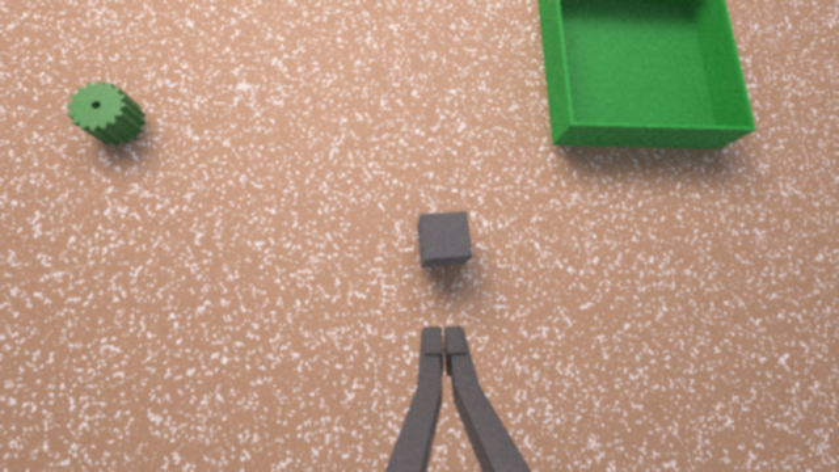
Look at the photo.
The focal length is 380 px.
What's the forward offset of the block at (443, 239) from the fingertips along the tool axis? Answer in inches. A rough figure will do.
I'd say 4 in.
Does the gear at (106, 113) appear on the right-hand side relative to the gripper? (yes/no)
no
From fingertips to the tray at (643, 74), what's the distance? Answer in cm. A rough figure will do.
About 29 cm.
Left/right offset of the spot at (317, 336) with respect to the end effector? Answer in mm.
74 mm left.
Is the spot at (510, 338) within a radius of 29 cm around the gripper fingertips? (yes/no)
yes
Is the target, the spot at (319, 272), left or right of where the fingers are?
Left, that's it.
